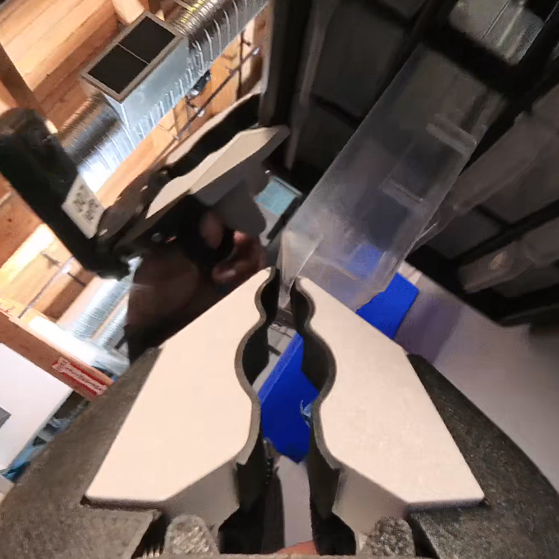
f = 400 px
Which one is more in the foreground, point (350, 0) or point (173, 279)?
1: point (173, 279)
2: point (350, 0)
2
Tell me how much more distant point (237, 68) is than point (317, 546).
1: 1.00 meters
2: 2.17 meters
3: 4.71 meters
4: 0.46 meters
3
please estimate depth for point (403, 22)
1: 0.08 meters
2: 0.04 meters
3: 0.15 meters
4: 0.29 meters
3
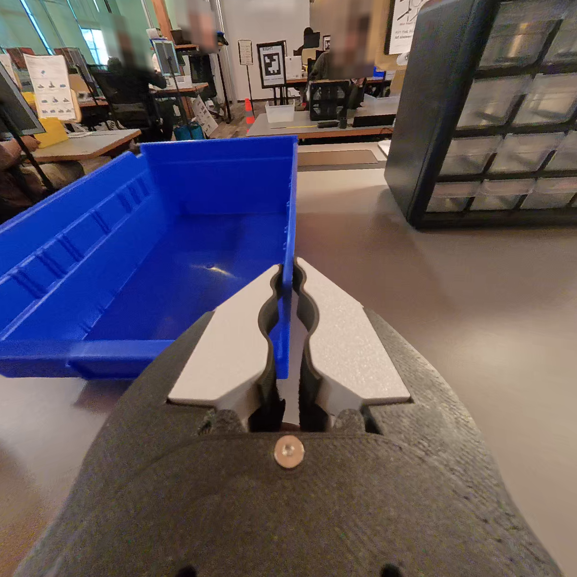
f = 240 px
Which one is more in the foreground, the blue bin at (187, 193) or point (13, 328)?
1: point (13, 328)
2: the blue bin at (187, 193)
1
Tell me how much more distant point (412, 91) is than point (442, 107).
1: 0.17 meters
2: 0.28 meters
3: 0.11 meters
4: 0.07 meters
4
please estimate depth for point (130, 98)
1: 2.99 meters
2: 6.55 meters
1
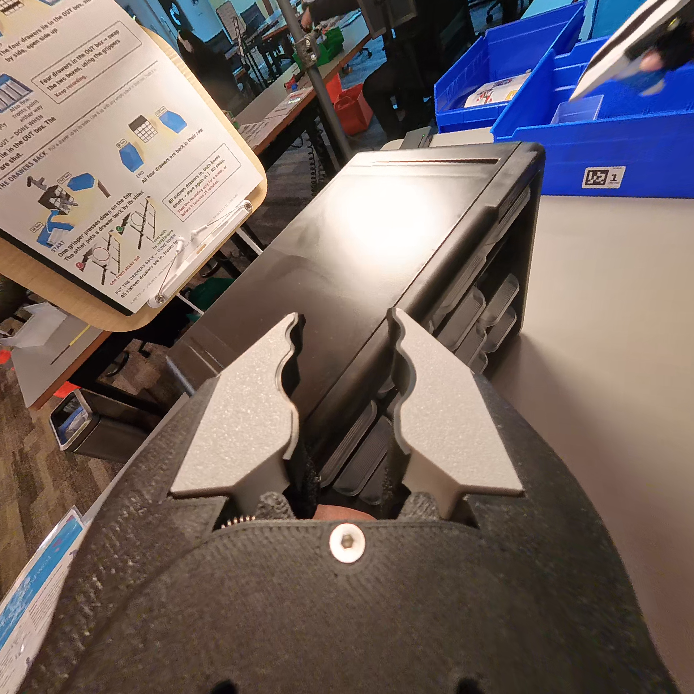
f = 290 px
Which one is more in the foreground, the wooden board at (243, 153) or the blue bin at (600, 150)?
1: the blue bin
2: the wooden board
1
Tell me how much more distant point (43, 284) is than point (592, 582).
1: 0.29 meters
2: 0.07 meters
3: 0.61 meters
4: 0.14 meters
1
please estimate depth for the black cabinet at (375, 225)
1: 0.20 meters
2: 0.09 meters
1
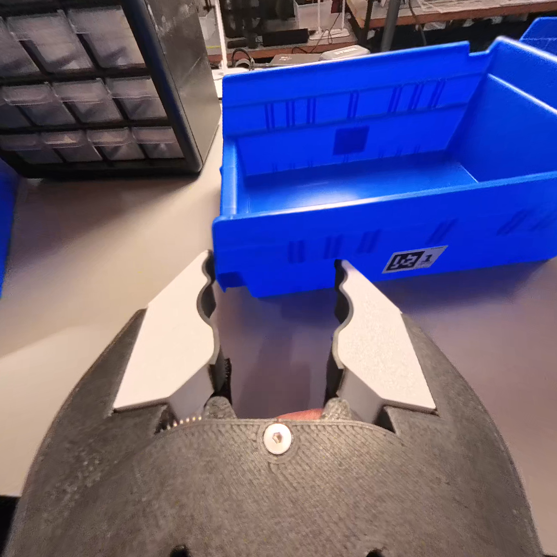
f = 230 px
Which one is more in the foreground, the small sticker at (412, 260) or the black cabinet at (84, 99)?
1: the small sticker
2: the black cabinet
1
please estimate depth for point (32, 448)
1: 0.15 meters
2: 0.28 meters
1
